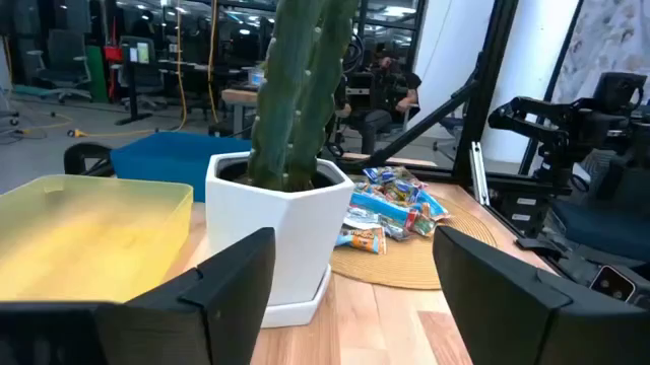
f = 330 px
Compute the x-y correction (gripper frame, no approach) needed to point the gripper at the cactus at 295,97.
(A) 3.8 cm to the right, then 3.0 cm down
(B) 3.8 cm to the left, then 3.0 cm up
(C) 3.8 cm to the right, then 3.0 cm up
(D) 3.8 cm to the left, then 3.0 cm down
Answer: B
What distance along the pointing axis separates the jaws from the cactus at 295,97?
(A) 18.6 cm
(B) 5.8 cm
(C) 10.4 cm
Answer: A
